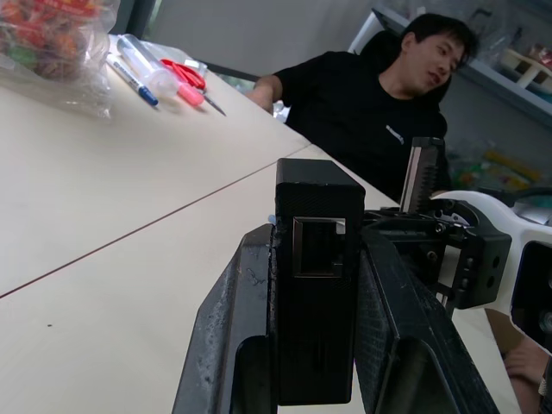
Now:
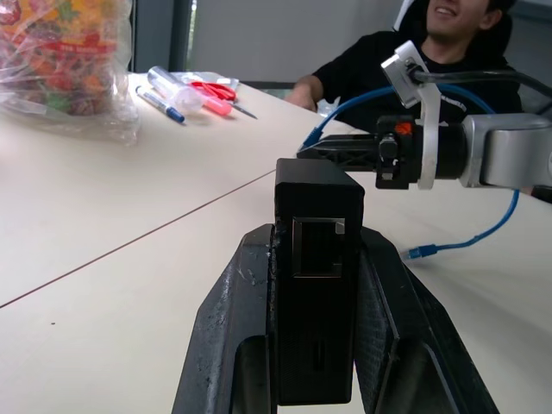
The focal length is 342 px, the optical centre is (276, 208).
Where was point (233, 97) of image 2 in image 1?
[202, 86]
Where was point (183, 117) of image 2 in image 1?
[156, 101]
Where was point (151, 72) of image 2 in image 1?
[123, 38]
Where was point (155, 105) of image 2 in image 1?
[126, 80]
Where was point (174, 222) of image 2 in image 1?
[158, 221]
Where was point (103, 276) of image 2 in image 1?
[92, 277]
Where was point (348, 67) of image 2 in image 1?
[309, 77]
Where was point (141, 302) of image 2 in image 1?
[136, 310]
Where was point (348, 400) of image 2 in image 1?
on the gripper
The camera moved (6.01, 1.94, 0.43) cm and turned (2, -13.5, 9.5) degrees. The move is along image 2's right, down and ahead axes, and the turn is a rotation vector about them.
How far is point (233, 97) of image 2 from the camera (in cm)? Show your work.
Match in image 1: (202, 86)
Lens distortion: small
Without the rotation = (202, 86) rotated by (-2, 13.5, -9.5) degrees = (266, 109)
Disparity in x = 266 - 233 = 33 px
Pixels from centre = 266 - 276 = -10 px
Depth = (focal length * move right - pixels from centre * move ahead) / disparity = (342 * 6.01 - (-10) * 0.43) / 33 = (2055.42 - (-4.3)) / 33 = 2059.72 / 33 = 62.4 cm
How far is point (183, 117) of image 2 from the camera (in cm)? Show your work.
Match in image 1: (156, 101)
Lens distortion: small
Without the rotation = (156, 101) rotated by (-2, 13.5, -9.5) degrees = (228, 133)
Disparity in x = 228 - 183 = 45 px
Pixels from centre = 228 - 276 = -48 px
Depth = (focal length * move right - pixels from centre * move ahead) / disparity = (342 * 6.01 - (-48) * 0.43) / 45 = (2055.42 - (-20.64)) / 45 = 2076.06 / 45 = 46.1 cm
